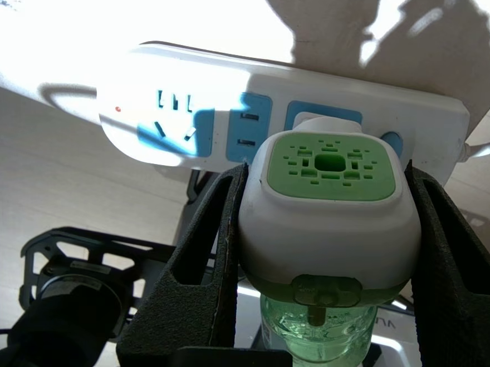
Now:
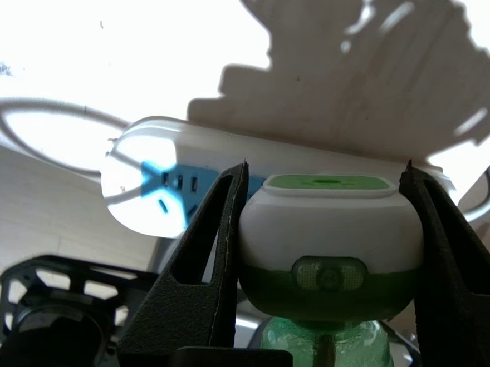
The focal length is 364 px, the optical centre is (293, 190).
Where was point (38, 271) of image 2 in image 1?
[58, 243]
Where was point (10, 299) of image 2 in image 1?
[34, 270]
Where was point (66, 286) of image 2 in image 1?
[85, 256]
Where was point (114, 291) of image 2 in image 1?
[131, 262]
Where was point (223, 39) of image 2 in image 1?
out of view
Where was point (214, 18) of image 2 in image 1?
out of view
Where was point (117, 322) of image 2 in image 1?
[135, 294]
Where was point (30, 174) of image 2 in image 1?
[57, 165]
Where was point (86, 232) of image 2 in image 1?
[112, 221]
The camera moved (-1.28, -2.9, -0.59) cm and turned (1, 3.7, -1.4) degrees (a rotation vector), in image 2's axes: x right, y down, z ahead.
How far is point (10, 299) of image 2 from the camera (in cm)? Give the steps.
In image 1: (34, 270)
Lens distortion: small
With the camera's turn undone = (34, 270) rotated by (-1, -3.7, 1.4) degrees = (-6, 274)
Disparity in y = 274 - 299 = -25 px
Pixels from centre = 274 - 190 = 84 px
Depth = (focal length × move down - pixels from centre × move ahead) / disparity = (364 × (-2.9) - 84 × (-0.59)) / (-25) = (-1055.6 - (-49.56)) / (-25) = -1006.04 / (-25) = 40.2 cm
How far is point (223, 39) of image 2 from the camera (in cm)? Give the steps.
In image 1: out of view, so can't triangulate
Estimated depth ≈ 16.5 cm
